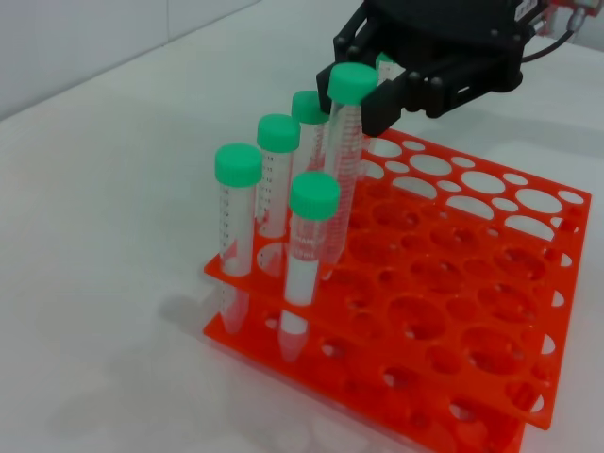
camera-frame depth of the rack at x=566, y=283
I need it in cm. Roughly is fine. around 31 cm
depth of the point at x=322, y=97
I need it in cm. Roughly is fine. around 29 cm
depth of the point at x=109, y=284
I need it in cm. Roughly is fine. around 34 cm
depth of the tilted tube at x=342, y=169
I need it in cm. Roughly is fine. around 28 cm
